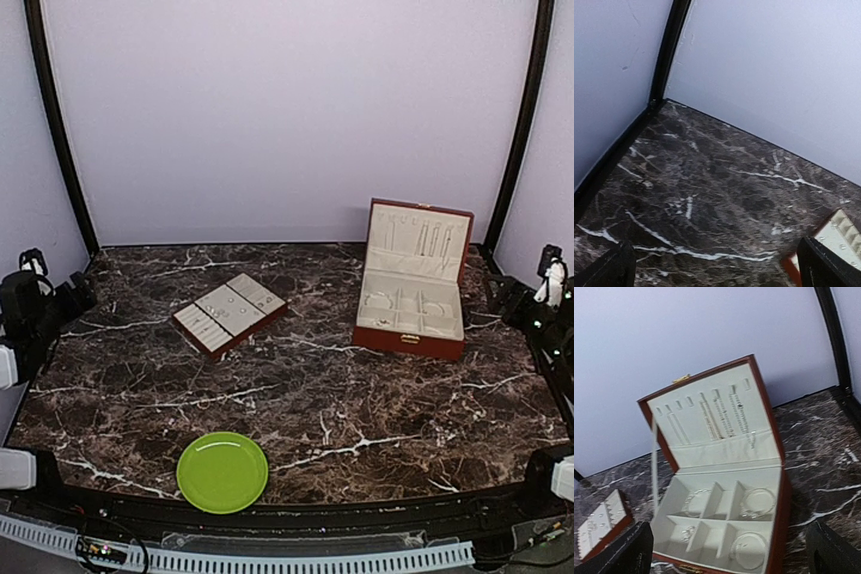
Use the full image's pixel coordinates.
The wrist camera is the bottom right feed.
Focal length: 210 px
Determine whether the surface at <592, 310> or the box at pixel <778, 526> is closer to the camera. the box at pixel <778, 526>
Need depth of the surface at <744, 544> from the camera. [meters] approx. 0.289 m
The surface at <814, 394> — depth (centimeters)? approx. 48.8 cm
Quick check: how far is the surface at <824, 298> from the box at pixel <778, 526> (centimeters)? approx. 46.8 cm
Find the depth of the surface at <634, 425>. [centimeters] approx. 65.2 cm
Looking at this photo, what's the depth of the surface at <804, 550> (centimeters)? approx. 23.7 cm
